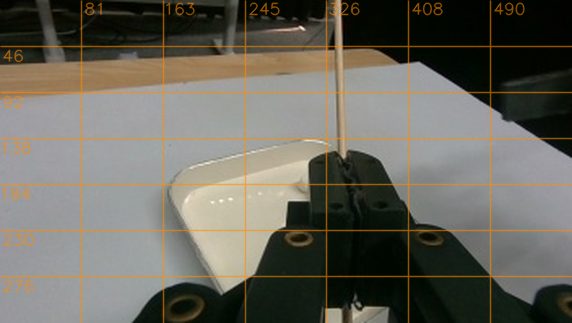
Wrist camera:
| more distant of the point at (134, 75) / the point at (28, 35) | The point at (28, 35). |
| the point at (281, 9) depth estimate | 234.5cm. |
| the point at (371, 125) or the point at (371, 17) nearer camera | The point at (371, 125). |
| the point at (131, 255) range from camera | 21.4cm. |
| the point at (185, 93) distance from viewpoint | 36.3cm. |
